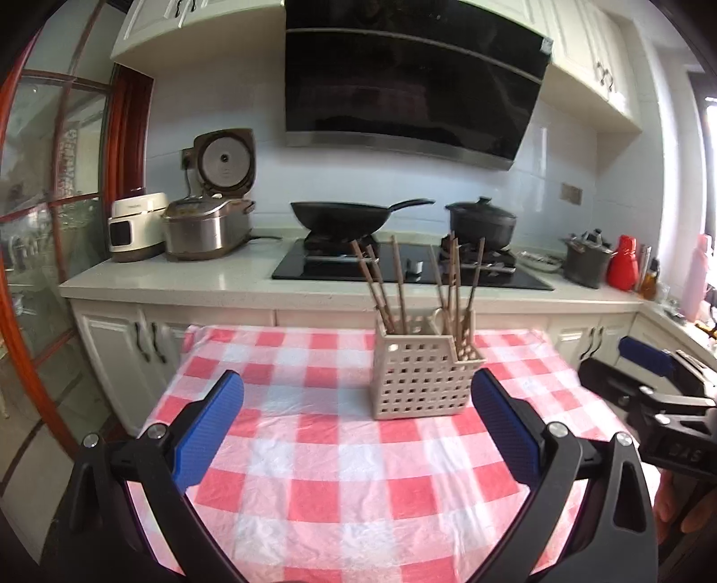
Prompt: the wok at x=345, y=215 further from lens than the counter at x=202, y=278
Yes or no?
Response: yes

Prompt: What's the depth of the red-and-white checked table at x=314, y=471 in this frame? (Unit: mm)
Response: about 285 mm

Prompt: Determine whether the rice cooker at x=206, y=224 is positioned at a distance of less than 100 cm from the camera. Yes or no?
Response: yes

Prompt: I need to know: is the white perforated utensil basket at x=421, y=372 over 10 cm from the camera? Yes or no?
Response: yes

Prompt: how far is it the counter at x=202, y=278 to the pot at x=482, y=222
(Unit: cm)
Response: about 79.0 cm

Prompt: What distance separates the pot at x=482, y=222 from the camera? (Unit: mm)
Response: about 751 mm

